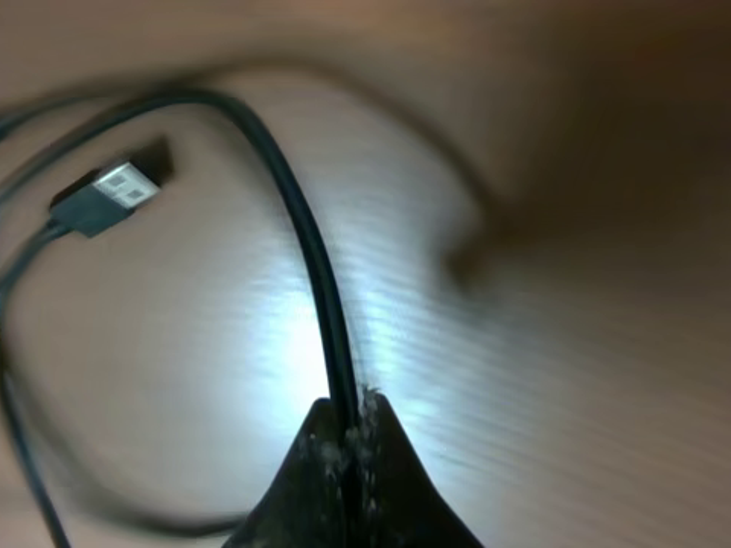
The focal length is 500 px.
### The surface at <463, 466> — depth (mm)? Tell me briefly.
The depth of the surface at <463, 466> is 138mm.

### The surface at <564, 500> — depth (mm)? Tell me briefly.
The depth of the surface at <564, 500> is 134mm.

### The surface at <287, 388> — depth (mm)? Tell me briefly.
The depth of the surface at <287, 388> is 146mm.

